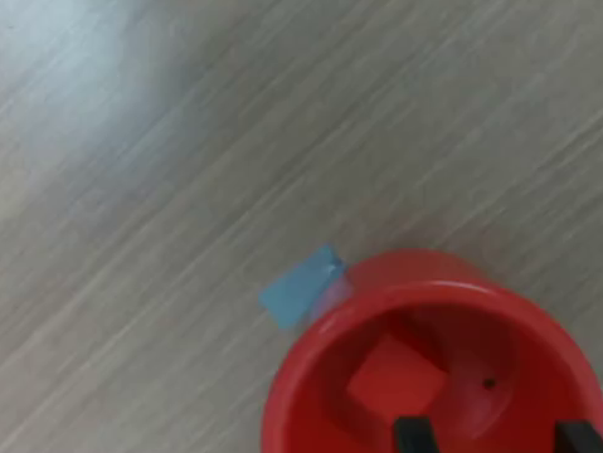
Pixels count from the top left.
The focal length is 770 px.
depth reading for the spot at [424, 215]	27.6 centimeters
the spot at [539, 195] depth (from camera)	27.3 centimeters
lens-to-spot at [526, 279] distance	27.9 centimeters
the spot at [572, 72] depth value	26.4 centimeters
measured distance the spot at [539, 195] to the spot at [526, 279]	3.1 centimeters
